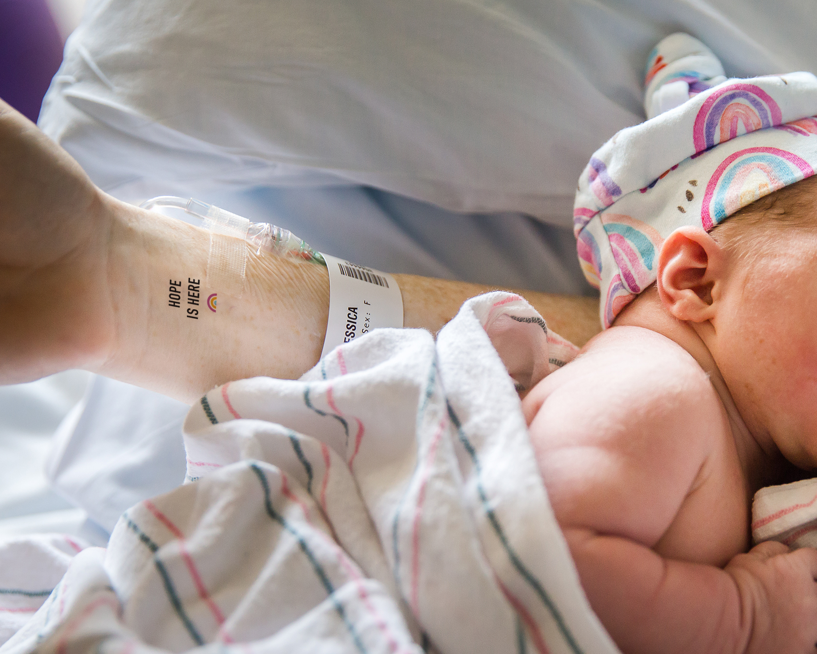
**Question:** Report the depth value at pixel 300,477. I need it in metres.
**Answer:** roughly 0.203 m

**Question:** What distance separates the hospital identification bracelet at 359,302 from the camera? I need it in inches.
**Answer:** roughly 9.9 in

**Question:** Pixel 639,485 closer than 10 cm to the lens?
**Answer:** no

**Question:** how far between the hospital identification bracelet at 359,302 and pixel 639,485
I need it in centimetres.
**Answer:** roughly 11.3 cm

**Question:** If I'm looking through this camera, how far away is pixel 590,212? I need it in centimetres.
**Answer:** roughly 25.5 cm

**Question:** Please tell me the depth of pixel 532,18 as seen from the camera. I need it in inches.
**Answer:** roughly 10.7 in

